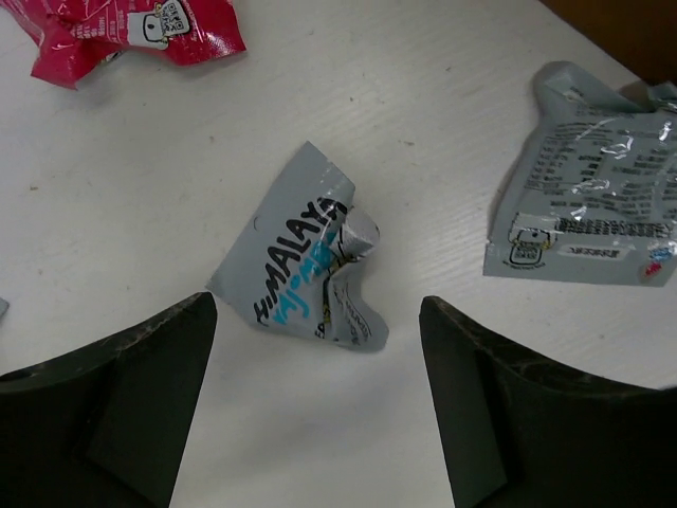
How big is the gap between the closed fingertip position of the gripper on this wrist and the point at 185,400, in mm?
53

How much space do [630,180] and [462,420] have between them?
153 millimetres

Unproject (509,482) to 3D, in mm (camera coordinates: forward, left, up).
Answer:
(75, -33, -41)

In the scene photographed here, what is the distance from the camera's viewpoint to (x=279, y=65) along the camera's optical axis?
0.192m

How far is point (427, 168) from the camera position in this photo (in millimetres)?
198

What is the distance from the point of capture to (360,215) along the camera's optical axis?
0.176 meters

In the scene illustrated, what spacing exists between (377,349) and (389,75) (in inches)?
5.26

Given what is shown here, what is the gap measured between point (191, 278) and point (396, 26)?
15.5 cm

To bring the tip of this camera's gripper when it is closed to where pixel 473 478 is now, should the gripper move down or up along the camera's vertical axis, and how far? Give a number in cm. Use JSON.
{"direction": "down", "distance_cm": 3.3}

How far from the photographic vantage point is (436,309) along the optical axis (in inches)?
4.94

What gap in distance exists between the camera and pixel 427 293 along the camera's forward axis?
0.209 metres

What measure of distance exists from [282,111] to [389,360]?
0.135 m

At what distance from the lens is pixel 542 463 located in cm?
6.3

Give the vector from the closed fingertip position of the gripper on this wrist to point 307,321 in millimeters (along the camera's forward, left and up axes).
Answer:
(34, 5, -11)

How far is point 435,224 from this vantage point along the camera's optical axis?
203mm

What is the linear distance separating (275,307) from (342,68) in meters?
0.115

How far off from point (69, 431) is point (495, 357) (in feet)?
0.267

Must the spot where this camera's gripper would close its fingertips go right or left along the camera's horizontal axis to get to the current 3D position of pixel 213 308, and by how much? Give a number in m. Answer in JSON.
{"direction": "left", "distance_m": 0.037}

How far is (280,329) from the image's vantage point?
198 mm

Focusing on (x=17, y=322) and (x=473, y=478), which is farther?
(x=17, y=322)

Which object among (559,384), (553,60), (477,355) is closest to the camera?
(559,384)

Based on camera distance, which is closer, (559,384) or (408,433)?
(559,384)

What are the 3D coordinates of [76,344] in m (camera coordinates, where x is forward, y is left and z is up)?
(0.220, 0.136, -0.046)

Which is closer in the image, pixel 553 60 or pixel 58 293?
pixel 553 60

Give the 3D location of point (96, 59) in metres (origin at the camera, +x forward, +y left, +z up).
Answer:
(0.178, 0.101, 0.086)

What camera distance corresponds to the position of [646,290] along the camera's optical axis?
206 millimetres

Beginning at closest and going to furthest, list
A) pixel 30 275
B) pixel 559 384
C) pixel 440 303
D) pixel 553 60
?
pixel 559 384
pixel 440 303
pixel 553 60
pixel 30 275
